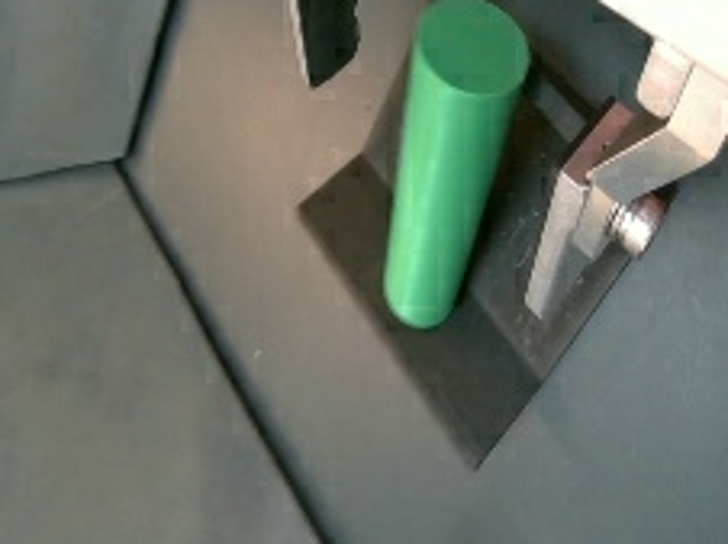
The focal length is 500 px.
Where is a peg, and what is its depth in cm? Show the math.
Pixel: (449, 159)
Endpoints: (400, 154), (495, 171)
Apparent size = sqrt((495 - 400)^2 + (171 - 154)^2) = 97 px
Real size: about 3.0 cm
Depth = focal length * real size / apparent size = 500 * 3.0 / 97 = 15.5 cm
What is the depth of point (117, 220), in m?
0.363
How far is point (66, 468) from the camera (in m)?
0.300
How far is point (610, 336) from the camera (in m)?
0.201
